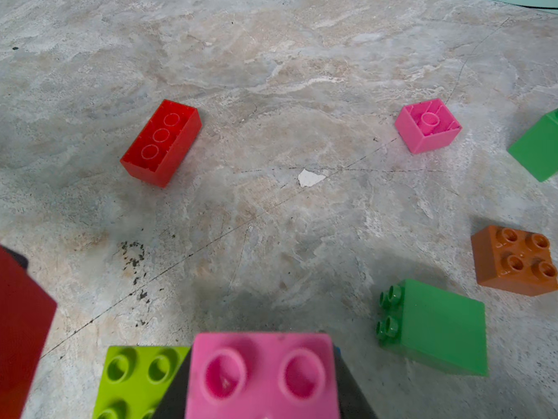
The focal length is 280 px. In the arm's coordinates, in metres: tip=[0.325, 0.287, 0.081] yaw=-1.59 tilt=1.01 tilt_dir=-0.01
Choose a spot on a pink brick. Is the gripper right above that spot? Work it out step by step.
Pink brick: pixel (261, 385)
Going straight down, the gripper lands at: (258, 347)
Offset right in the picture ≈ 0.002 m
Offset up in the picture ≈ -0.009 m
Picture right, in the arm's axes = (cos(yaw), sin(yaw)) = (cos(-1.59), sin(-1.59)) = (-0.019, -1.000)
Picture up, in the arm's axes = (-sin(yaw), cos(yaw)) = (1.000, -0.019)
Move = offset right × picture right + offset up × picture up = 0.002 × (-0.019, -1.000) + (-0.009) × (1.000, -0.019) = (-0.009, -0.002) m
New position = tip + move = (0.325, 0.287) + (-0.009, -0.002) = (0.316, 0.285) m
Distance to move = √((-0.009)² + (-0.002)²) = 0.009 m
Lined up (within 0.02 m)? 0.009 < 0.02, so yes
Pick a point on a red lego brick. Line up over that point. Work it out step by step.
Red lego brick: pixel (153, 157)
Going straight down, the gripper lands at: (258, 347)
Offset right in the picture ≈ -0.078 m
Offset up in the picture ≈ 0.119 m
Picture right, in the arm's axes = (cos(yaw), sin(yaw)) = (cos(-1.59), sin(-1.59)) = (-0.019, -1.000)
Picture up, in the arm's axes = (-sin(yaw), cos(yaw)) = (1.000, -0.019)
Move = offset right × picture right + offset up × picture up = -0.078 × (-0.019, -1.000) + 0.119 × (1.000, -0.019) = (0.120, 0.076) m
New position = tip + move = (0.325, 0.287) + (0.120, 0.076) = (0.445, 0.363) m
Distance to move = √(0.120² + 0.076²) = 0.142 m
Lined up before the move (within 0.02 m)? 0.142 ≥ 0.02, so no
